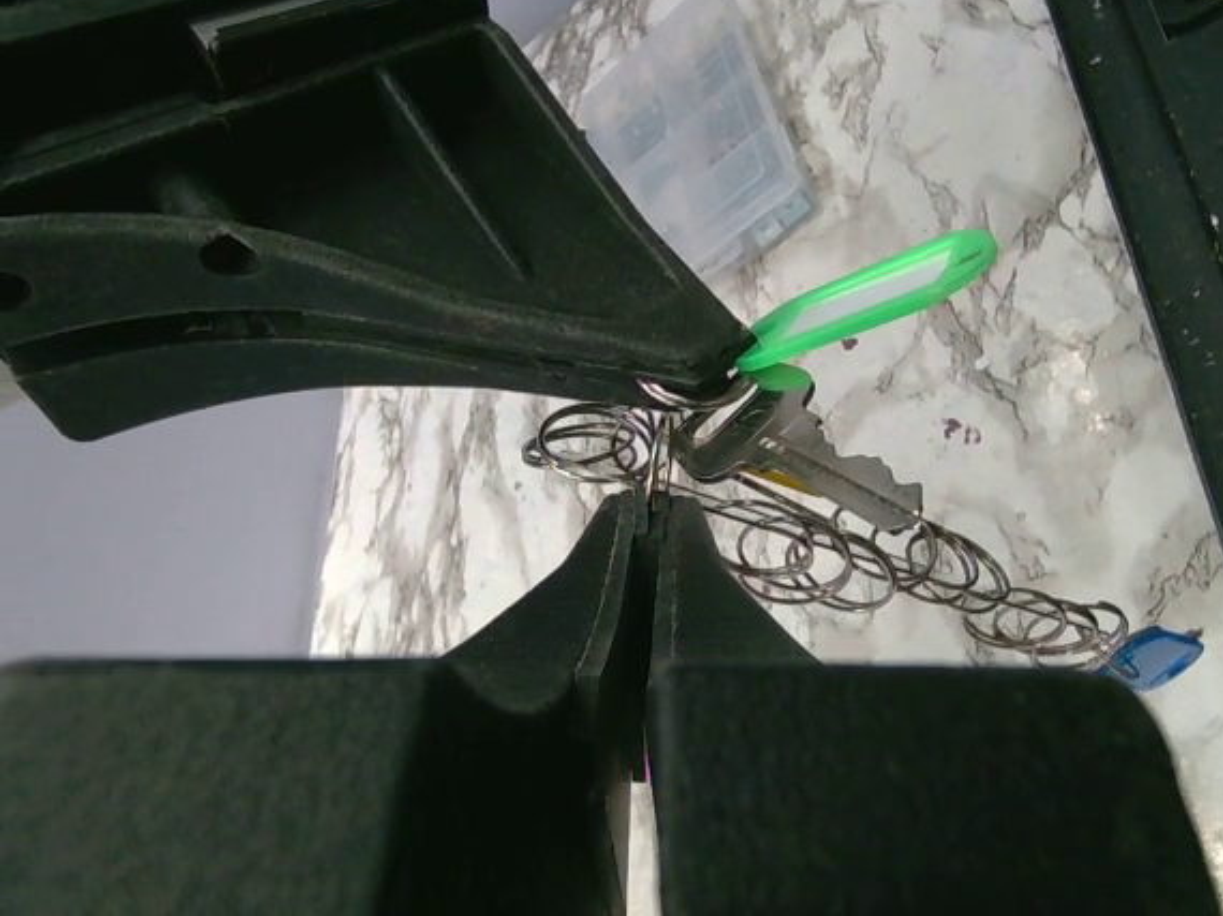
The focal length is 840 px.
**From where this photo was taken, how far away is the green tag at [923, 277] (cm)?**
12.6 centimeters

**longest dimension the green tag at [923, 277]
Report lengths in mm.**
42 millimeters

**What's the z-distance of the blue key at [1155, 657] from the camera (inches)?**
12.2 inches

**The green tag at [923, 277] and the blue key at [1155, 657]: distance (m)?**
0.254 meters

